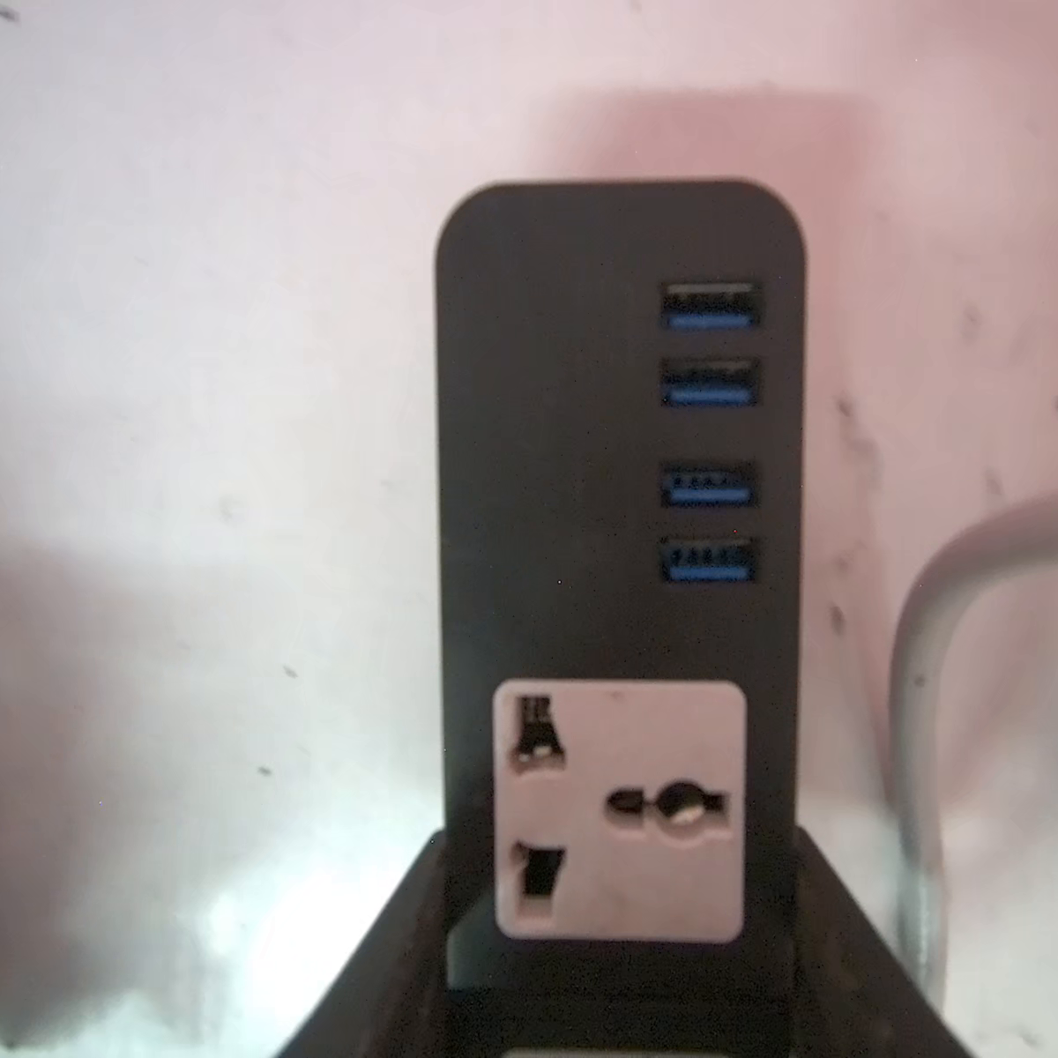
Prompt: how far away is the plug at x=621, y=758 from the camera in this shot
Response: 7.8 centimeters

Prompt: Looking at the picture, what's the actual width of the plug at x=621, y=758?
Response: 3.3 centimeters

